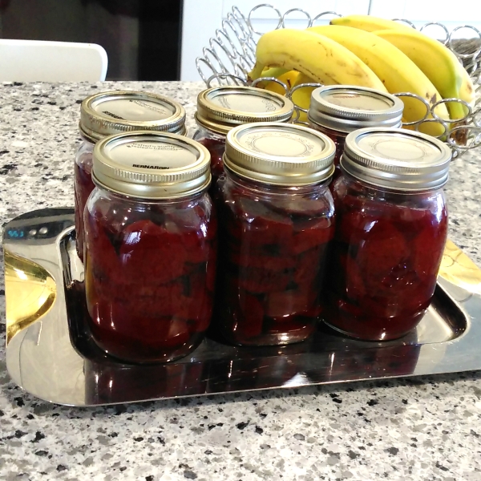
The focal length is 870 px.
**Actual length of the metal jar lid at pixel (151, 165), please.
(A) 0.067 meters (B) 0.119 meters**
(A) 0.067 meters

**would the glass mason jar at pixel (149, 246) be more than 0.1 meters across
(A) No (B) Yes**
(A) No

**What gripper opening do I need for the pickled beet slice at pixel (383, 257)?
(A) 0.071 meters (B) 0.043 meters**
(B) 0.043 meters

